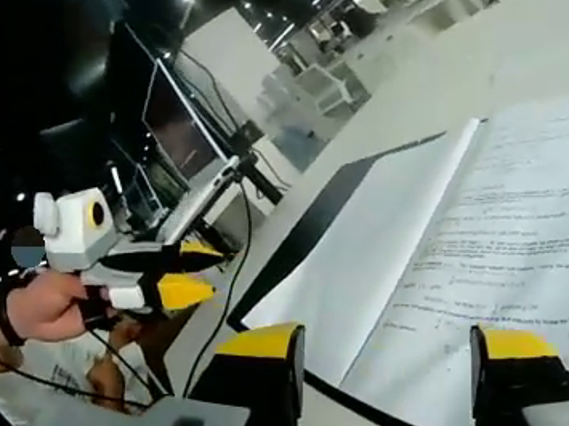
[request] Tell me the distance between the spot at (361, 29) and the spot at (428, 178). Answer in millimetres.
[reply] About 4923 millimetres.
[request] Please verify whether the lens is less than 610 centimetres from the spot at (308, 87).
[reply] Yes.
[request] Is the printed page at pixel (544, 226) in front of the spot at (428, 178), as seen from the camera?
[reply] Yes.
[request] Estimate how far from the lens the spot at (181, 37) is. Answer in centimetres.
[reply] About 428.5 centimetres.
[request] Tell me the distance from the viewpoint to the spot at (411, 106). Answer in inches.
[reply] About 21.6 inches.
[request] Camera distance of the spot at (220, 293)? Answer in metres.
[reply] About 0.571 metres.
